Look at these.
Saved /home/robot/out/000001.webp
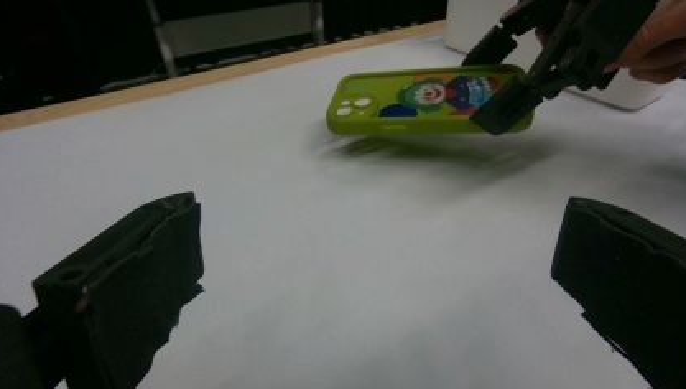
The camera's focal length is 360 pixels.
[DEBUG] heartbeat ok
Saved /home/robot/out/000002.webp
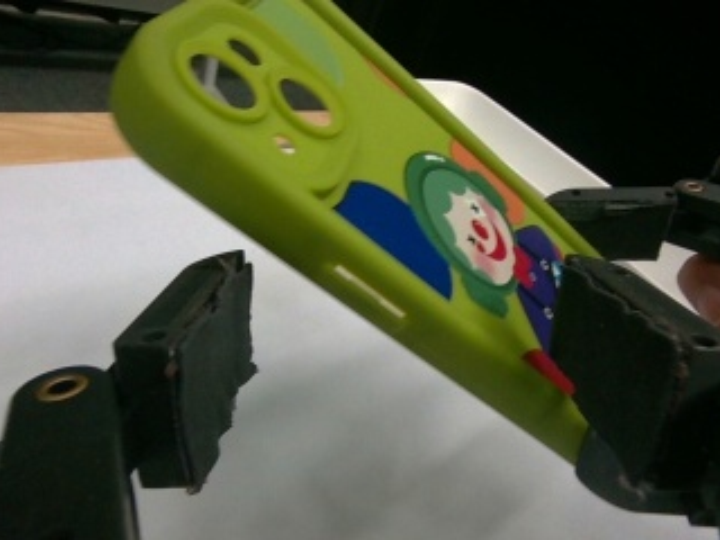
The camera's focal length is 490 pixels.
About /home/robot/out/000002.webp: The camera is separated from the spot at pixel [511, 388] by 9.7 cm.
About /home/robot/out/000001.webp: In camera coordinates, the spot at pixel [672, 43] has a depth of 21.4 cm.
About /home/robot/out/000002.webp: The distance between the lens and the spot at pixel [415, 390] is 28.5 cm.
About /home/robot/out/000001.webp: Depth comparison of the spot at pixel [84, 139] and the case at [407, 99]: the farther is the spot at pixel [84, 139].
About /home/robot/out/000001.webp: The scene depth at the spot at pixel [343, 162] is 29.7 cm.
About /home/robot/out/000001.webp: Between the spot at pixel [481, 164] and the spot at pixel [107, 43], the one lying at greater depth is the spot at pixel [107, 43].
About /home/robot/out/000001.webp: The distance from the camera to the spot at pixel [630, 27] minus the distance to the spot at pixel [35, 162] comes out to -11.3 cm.
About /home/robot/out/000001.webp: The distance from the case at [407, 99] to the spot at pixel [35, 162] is 31.3 cm.
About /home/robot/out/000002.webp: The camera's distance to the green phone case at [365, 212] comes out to 9.1 cm.
